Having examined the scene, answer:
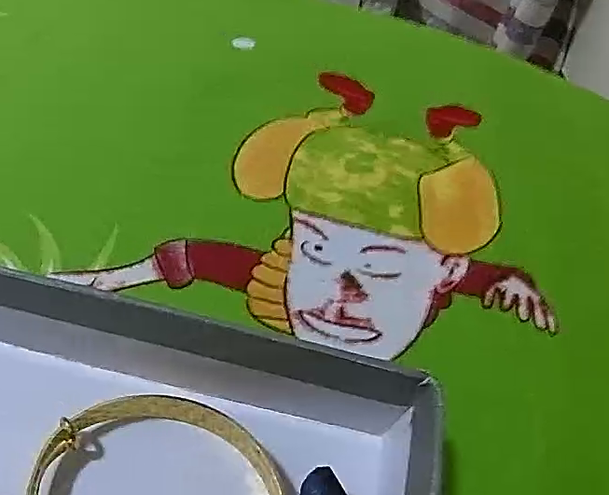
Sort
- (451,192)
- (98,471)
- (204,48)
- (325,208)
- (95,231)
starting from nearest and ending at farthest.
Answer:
(98,471) < (95,231) < (325,208) < (451,192) < (204,48)

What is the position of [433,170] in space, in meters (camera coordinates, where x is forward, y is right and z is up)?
(0.222, 0.051, 0.031)

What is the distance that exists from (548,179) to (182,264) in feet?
0.550

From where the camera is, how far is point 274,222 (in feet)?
0.608

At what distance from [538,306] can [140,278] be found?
0.133m

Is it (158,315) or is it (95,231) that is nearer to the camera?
(158,315)

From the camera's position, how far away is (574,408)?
6.54 inches

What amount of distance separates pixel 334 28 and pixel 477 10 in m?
0.605

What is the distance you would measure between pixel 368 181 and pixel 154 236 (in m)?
0.081

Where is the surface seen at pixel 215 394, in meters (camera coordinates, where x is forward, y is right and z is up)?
(0.134, -0.021, -0.035)

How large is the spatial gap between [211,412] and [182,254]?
0.059 m

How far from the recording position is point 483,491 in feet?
0.464

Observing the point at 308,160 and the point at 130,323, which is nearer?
the point at 130,323

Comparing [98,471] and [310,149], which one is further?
[310,149]

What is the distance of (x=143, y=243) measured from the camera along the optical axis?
0.555 feet

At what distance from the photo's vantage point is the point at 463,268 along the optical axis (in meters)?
0.191

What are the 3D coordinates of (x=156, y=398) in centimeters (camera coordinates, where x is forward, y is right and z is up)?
(12.4, -3.3, -3.4)

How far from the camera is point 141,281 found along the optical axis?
16.0cm

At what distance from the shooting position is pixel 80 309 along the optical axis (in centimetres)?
12.1

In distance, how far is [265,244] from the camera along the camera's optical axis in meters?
0.179

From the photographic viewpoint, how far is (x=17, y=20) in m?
0.247

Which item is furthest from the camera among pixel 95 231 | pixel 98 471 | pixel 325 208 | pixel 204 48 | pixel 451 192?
pixel 204 48
